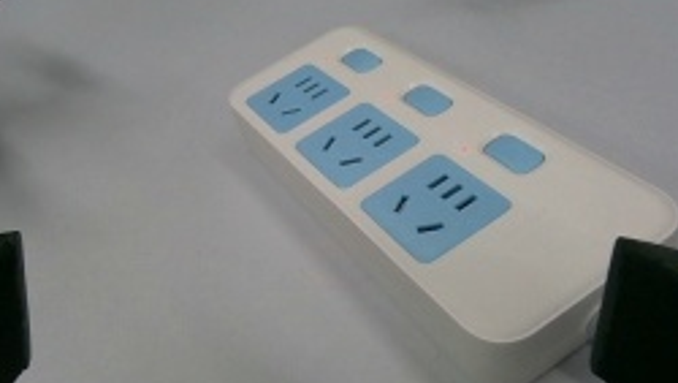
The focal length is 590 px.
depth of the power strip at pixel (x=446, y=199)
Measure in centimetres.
19.0 centimetres
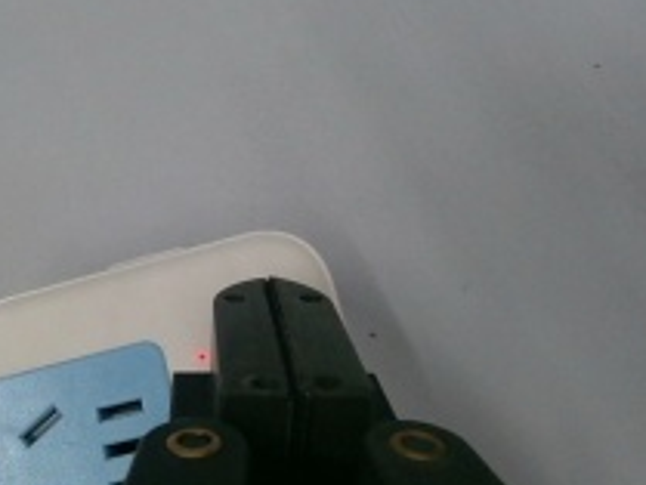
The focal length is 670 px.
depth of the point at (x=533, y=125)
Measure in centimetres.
15.8 centimetres
